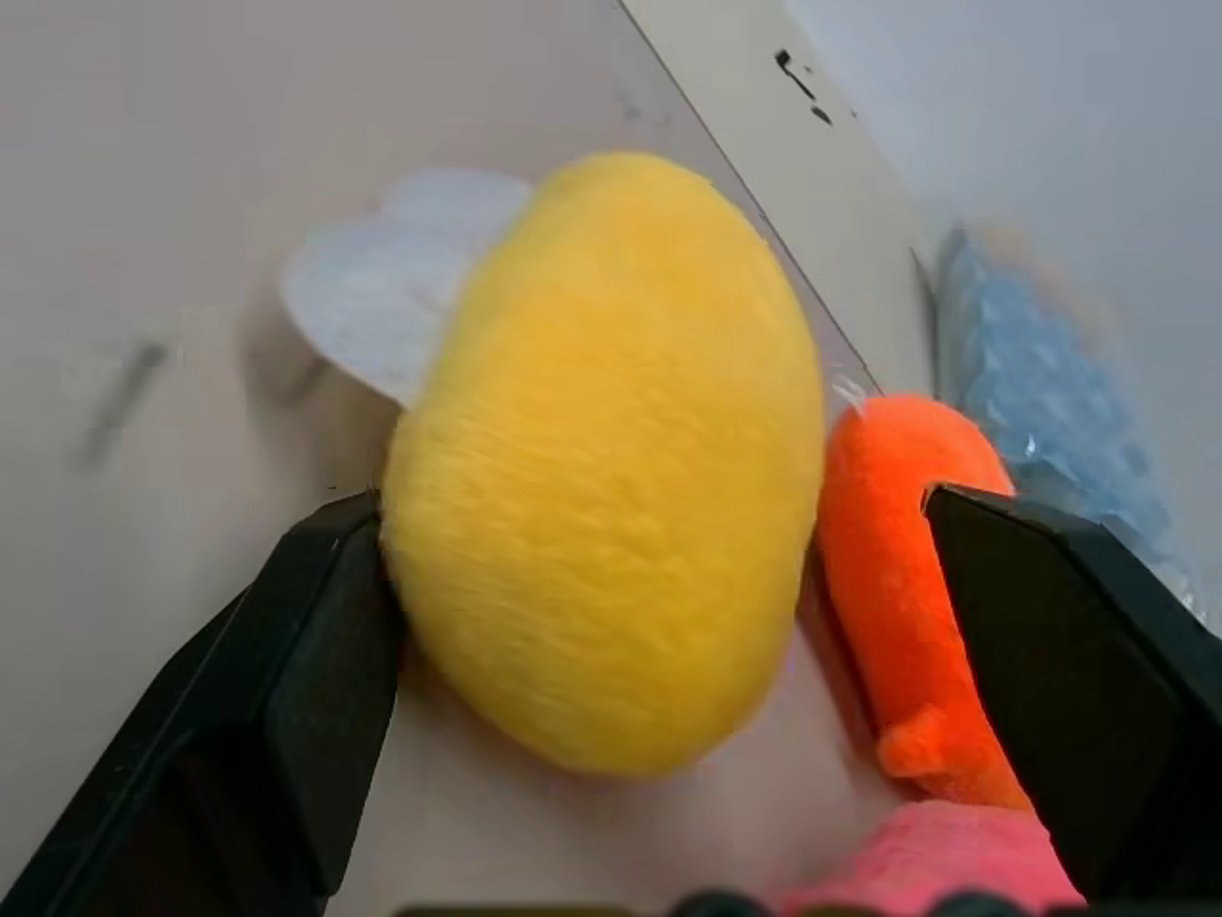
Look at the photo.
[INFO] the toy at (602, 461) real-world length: 8.4 cm
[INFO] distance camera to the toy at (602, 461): 8.2 cm
